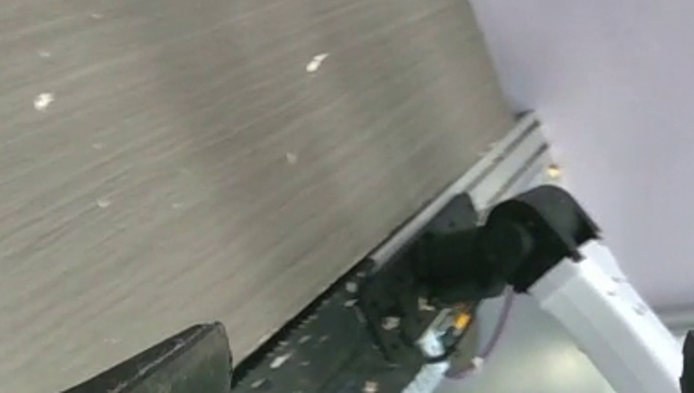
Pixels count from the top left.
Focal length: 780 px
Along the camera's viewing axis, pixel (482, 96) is 0.82 metres out.
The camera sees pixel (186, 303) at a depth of 0.49 metres.
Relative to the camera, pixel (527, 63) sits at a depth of 0.89 metres.
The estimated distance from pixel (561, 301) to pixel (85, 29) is 0.37 metres.
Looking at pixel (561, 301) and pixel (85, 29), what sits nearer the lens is pixel (85, 29).
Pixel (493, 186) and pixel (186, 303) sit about 0.41 metres from each other.
